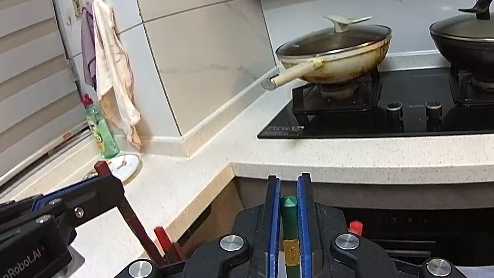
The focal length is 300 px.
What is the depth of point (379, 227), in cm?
60.8
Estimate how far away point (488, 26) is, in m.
0.537
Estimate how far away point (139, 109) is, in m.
0.749
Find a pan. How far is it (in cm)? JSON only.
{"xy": [347, 50], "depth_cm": 67.1}
